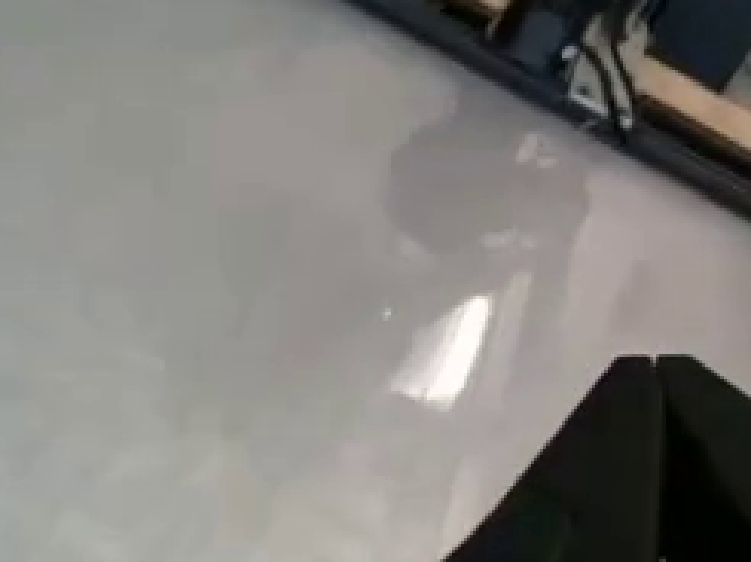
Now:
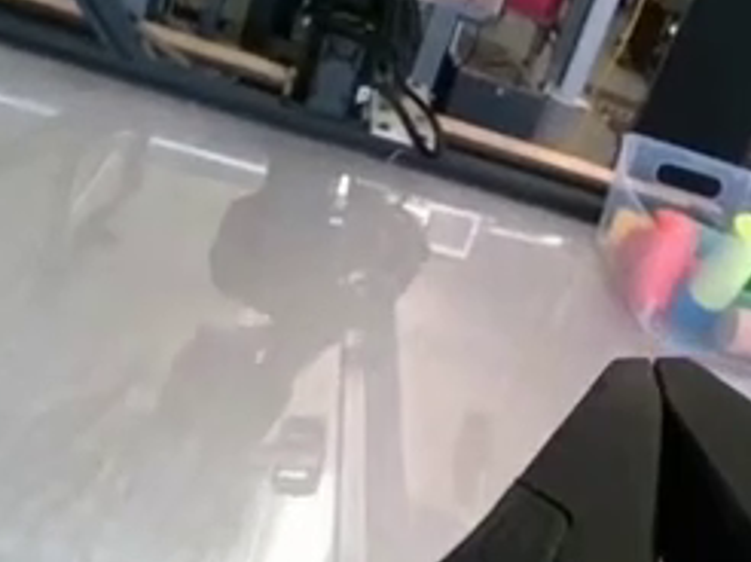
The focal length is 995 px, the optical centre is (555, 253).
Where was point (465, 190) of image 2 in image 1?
[654, 177]
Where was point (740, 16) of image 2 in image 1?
out of view
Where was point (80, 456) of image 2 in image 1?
[150, 536]
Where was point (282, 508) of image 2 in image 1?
out of view
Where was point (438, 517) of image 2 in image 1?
out of view
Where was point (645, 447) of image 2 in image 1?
on the gripper
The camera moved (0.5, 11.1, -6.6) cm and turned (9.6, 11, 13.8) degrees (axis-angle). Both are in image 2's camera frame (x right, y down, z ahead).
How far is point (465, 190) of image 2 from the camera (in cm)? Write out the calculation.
Match in image 1: (654, 177)
Lens distortion: small
With the camera's turn undone = (654, 177) rotated by (-9.6, -11, -13.8) degrees = (463, 345)
Disparity in y = 345 − 190 = 155 px
Pixels from centre = 345 − 253 = 92 px
Depth = (focal length × move down − pixels from centre × move ahead) / disparity = (995 × 11.1 − 92 × (-6.6)) / 155 = (11044.5 − (-607.2)) / 155 = 11651.7 / 155 = 75.2 cm
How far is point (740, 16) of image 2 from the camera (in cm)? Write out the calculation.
Match in image 1: out of view, so can't triangulate
Depth ≈ 364.4 cm
